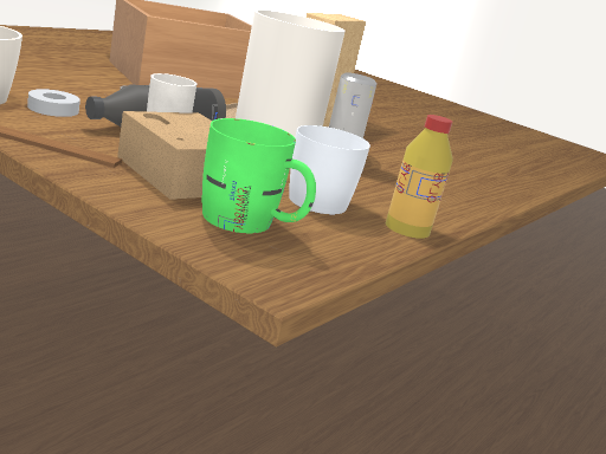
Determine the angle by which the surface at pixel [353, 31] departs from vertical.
0 deg.
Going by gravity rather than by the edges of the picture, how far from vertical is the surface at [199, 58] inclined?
0 deg.
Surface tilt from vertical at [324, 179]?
6 deg.
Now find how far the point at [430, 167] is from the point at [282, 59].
11.8 inches.
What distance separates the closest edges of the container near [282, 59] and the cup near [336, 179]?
5.2 inches.
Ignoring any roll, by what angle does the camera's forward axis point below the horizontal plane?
22 deg.
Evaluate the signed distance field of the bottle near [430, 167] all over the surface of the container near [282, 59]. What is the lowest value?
8.8 inches.
